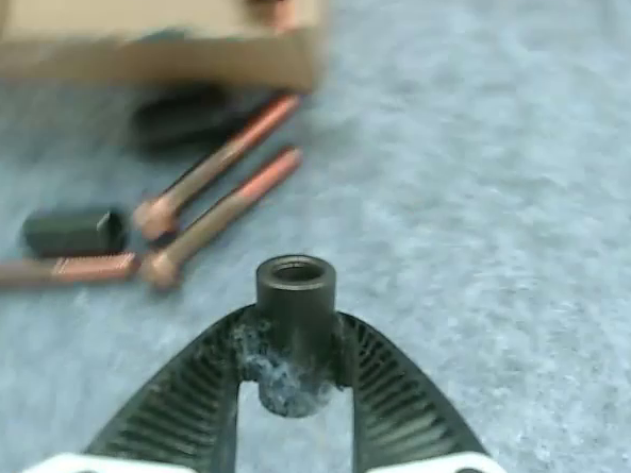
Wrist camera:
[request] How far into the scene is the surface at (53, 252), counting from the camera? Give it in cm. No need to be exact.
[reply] 19 cm
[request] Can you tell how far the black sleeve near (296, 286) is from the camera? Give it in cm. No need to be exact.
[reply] 11 cm
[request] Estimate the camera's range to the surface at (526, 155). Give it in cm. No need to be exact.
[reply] 18 cm
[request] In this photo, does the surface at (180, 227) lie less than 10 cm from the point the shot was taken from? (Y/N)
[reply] N
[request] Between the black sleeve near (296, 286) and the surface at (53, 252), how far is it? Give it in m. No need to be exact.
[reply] 0.13 m
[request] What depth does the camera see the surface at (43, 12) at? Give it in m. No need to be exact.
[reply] 0.20 m
